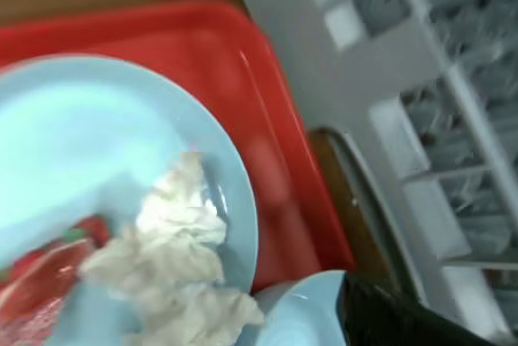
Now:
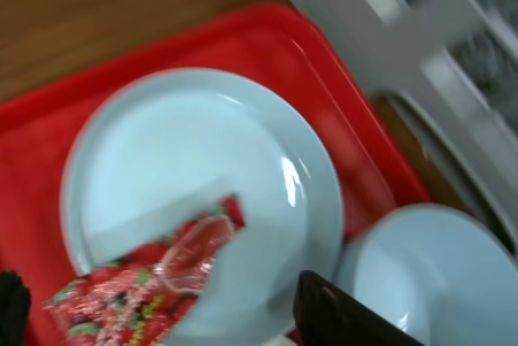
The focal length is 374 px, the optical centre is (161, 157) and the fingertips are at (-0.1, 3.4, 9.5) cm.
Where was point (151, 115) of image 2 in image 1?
[44, 105]
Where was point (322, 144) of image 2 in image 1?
[247, 173]
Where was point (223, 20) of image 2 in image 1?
[164, 8]
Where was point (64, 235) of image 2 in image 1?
out of view
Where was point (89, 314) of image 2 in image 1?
out of view
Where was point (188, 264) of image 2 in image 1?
[28, 307]
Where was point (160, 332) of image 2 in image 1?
out of view
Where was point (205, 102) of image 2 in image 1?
[117, 101]
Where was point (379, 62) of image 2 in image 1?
[326, 94]
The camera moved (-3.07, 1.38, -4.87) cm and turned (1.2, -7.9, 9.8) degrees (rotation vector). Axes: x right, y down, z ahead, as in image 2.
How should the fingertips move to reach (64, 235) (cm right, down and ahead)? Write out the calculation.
Same point in image 1: out of view, so can't triangulate
Depth by eye: about 22.2 cm
Right of the camera = (x - centre x) * depth / focal length = (64 - 161) * 22.2 / 374 = -5.8 cm
Down from the camera = (y - centre y) * depth / focal length = (235 - 157) * 22.2 / 374 = 4.6 cm
From the fingertips = (right, down, depth) - fingertips = (-5.8, 4.6, 22.2) - (-0.1, 3.4, 9.5) = (-5.7, 1.2, 12.7) cm
Would closing now pinch that exact spot? no
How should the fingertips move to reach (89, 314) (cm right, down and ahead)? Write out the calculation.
Same point in image 1: out of view, so can't triangulate
Depth by eye: about 20.1 cm
Right of the camera = (x - centre x) * depth / focal length = (89 - 161) * 20.1 / 374 = -3.9 cm
Down from the camera = (y - centre y) * depth / focal length = (314 - 157) * 20.1 / 374 = 8.4 cm
From the fingertips = (right, down, depth) - fingertips = (-3.9, 8.4, 20.1) - (-0.1, 3.4, 9.5) = (-3.8, 5.0, 10.6) cm
Would closing now pinch that exact spot? no
